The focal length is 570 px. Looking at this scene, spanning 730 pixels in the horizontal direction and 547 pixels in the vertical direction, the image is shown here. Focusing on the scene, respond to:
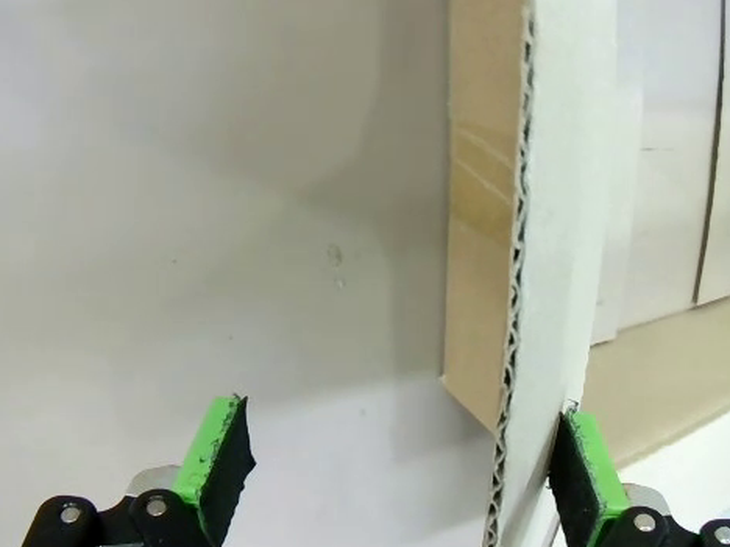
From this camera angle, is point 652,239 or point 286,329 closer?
point 286,329

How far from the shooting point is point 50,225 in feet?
0.687

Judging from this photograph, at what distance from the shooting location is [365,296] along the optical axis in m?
0.277

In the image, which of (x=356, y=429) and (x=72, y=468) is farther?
(x=356, y=429)

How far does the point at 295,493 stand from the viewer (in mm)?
299

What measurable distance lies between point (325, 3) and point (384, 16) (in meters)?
0.028

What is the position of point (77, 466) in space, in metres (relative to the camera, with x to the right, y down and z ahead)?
(-0.143, 0.096, 0.245)

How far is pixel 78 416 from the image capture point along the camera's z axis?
0.781 feet

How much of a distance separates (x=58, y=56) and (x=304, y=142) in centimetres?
11.2

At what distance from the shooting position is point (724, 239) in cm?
37.3

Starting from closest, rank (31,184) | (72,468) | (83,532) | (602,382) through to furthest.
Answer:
(83,532), (31,184), (72,468), (602,382)

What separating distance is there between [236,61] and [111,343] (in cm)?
13.4

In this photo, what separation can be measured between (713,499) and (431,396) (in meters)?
0.210

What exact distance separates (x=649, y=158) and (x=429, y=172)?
0.155 metres

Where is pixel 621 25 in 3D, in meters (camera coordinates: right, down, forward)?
(0.144, -0.139, 0.274)

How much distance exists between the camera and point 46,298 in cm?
21.7

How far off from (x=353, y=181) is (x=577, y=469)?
6.69 inches

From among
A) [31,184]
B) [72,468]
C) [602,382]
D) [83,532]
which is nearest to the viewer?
[83,532]

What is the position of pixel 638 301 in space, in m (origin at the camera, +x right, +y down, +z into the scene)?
(0.184, 0.018, 0.350)

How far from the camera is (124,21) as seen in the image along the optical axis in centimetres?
19.6

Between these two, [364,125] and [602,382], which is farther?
[602,382]

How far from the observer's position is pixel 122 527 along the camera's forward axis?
9.3cm

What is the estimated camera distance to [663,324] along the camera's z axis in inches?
14.20
